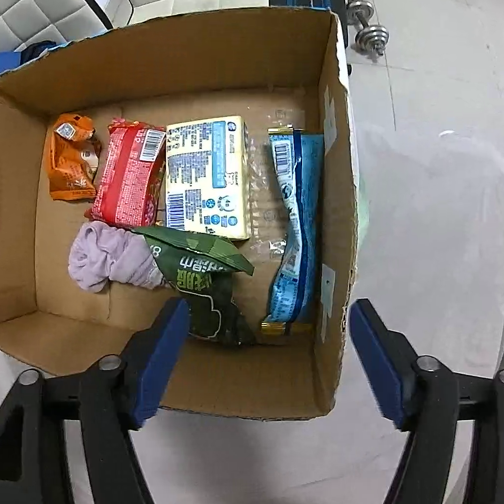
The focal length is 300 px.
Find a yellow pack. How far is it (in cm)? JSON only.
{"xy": [207, 178], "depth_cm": 21.2}
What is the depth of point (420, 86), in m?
0.978
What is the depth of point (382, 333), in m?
0.086
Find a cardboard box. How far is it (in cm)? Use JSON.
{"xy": [154, 56], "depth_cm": 20.4}
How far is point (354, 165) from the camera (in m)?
0.147
